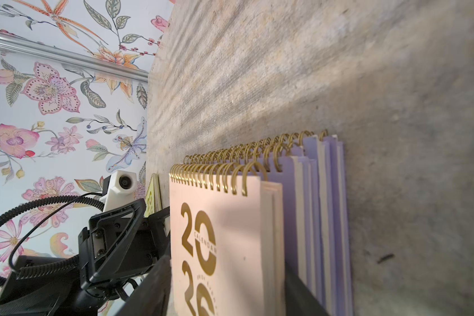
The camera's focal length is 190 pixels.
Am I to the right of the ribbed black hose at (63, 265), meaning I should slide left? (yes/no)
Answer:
Yes.
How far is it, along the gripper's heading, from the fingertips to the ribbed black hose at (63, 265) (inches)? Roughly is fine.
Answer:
Approx. 4 in.
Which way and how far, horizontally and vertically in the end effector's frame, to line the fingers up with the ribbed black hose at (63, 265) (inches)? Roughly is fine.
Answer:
Left by 8 in and down by 5 in.
